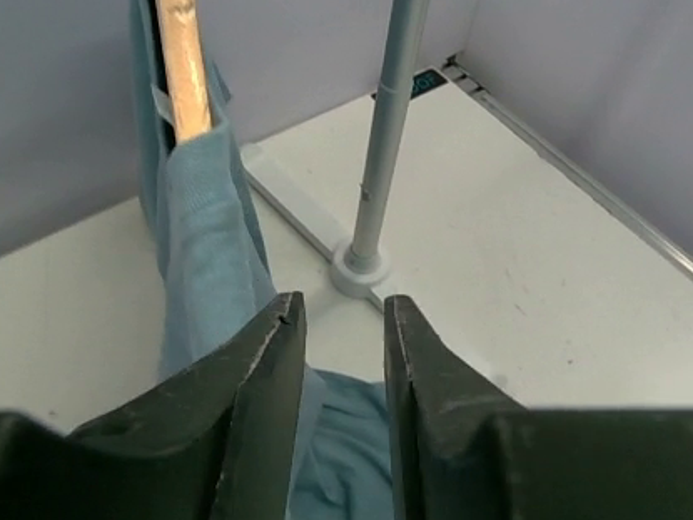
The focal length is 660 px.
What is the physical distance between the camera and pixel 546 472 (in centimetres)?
3.3

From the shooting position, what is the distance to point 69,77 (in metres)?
0.545

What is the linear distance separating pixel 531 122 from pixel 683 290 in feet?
0.984

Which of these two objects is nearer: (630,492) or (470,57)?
(630,492)

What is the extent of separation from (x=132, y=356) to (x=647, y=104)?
0.606 meters

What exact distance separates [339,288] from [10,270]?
0.305 m

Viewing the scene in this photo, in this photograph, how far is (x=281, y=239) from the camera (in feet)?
2.194

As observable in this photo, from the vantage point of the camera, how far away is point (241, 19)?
0.614m

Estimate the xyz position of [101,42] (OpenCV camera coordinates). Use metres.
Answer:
(-0.203, -0.180, 0.539)

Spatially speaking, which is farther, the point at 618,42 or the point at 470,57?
the point at 470,57

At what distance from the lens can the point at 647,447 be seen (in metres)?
0.033

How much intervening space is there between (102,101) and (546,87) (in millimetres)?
538

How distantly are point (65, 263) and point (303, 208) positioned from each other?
23.2cm

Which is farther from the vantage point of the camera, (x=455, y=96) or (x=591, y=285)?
(x=455, y=96)

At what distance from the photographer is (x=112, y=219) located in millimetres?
657

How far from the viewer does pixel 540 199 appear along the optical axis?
748mm

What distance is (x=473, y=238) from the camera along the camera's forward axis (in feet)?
2.303

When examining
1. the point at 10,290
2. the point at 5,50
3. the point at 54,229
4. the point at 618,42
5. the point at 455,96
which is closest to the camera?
the point at 5,50

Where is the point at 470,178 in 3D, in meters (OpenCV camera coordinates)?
(0.143, -0.095, 0.753)

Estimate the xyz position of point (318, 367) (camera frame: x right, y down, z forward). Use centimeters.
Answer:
(-2.5, 9.5, 59.4)

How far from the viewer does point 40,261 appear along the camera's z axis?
0.620m

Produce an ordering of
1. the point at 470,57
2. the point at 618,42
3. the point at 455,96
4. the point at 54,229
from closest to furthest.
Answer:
the point at 54,229 < the point at 618,42 < the point at 455,96 < the point at 470,57

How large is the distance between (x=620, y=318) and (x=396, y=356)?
620 millimetres
